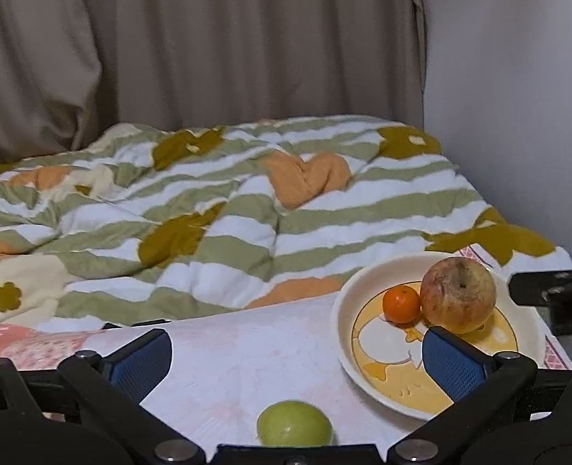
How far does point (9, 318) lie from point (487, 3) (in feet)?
4.386

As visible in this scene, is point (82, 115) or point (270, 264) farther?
point (82, 115)

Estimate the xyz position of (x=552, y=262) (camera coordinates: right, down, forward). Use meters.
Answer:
(0.422, 0.045, 0.548)

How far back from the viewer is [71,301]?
2.267ft

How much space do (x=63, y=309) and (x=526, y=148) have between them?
1.092 meters

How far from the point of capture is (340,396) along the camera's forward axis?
0.323 m

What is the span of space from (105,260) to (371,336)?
0.596 m

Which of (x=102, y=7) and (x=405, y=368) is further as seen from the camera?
(x=102, y=7)

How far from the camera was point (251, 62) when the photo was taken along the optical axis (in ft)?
4.311

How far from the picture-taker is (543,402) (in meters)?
0.085

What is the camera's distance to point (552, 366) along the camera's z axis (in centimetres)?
30.9

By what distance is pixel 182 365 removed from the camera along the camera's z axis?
1.176 ft

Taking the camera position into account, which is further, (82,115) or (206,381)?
(82,115)

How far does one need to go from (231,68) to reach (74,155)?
1.999 feet

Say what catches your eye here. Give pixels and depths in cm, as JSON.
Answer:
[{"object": "apple", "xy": [458, 293], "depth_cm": 32.8}, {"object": "green fruit", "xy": [295, 423], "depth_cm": 26.0}]

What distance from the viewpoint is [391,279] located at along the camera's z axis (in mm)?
409

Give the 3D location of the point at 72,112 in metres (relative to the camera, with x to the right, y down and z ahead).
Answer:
(-0.718, -0.404, 1.197)

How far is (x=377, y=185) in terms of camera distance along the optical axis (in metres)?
0.937
